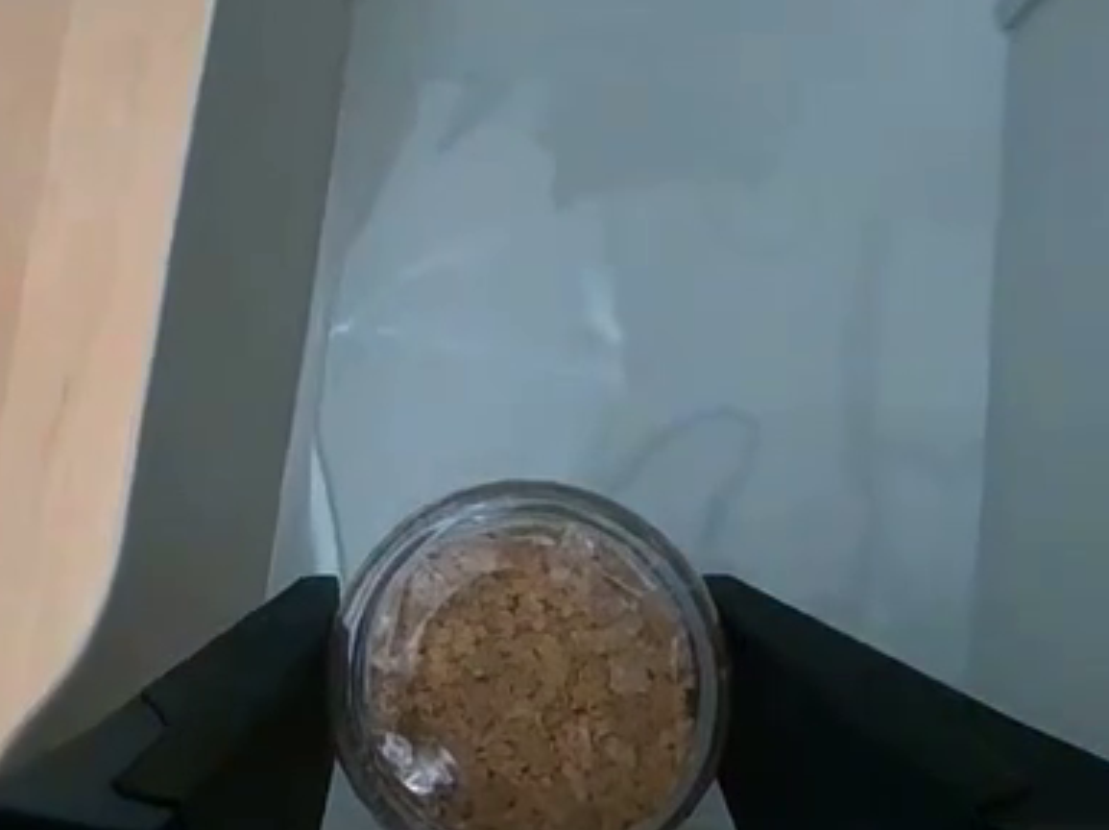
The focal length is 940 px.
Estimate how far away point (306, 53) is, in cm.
16.5
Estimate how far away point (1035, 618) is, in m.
0.143
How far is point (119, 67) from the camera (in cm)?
19.3
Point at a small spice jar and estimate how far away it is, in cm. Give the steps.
Location: (528, 644)
Opposite edges: (332, 687), (724, 687)
Span in the image = 724 - 332 = 392 px
Physical span ≈ 3.6 cm
Depth = focal length × physical span / span in the image = 940 × 3.6 / 392 = 8.6 cm
